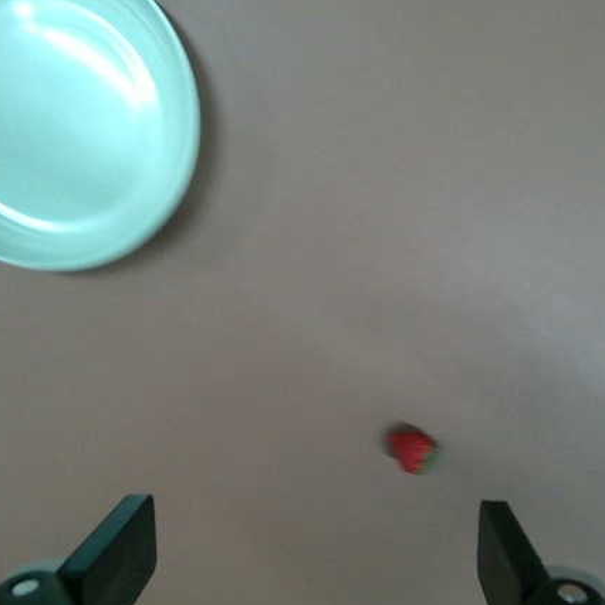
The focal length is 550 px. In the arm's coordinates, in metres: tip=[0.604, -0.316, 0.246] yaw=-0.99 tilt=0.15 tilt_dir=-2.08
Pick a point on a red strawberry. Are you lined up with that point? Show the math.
Red strawberry: pixel (415, 450)
Spot straight below the gripper: (315, 335)
Offset right in the image ≈ 0.070 m
Offset up in the image ≈ -0.083 m
Image right, in the arm's axes = (cos(yaw), sin(yaw)) = (cos(-0.99), sin(-0.99)) = (0.549, -0.836)
Image up, in the arm's axes = (-sin(yaw), cos(yaw)) = (0.836, 0.549)
Move = offset right · image right + offset up · image up = 0.070 · (0.549, -0.836) + (-0.083) · (0.836, 0.549) = (-0.031, -0.104) m
Goal = tip + move = (0.604, -0.316) + (-0.031, -0.104) = (0.573, -0.420) m
Distance to move = √((-0.031)² + (-0.104)²) = 0.109 m
Lined up (within 0.02 m)? 0.109 ≥ 0.02, so no
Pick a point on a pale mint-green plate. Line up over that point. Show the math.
Pale mint-green plate: pixel (46, 107)
Spot straight below the gripper: (315, 335)
Offset right in the image ≈ -0.170 m
Offset up in the image ≈ 0.160 m
Image right, in the arm's axes = (cos(yaw), sin(yaw)) = (cos(-0.99), sin(-0.99)) = (0.549, -0.836)
Image up, in the arm's axes = (-sin(yaw), cos(yaw)) = (0.836, 0.549)
Move = offset right · image right + offset up · image up = -0.170 · (0.549, -0.836) + 0.160 · (0.836, 0.549) = (0.040, 0.230) m
Goal = tip + move = (0.604, -0.316) + (0.040, 0.230) = (0.644, -0.086) m
Distance to move = √(0.040² + 0.230²) = 0.233 m
Lined up to begin with (within 0.02 m)? 0.233 ≥ 0.02, so no
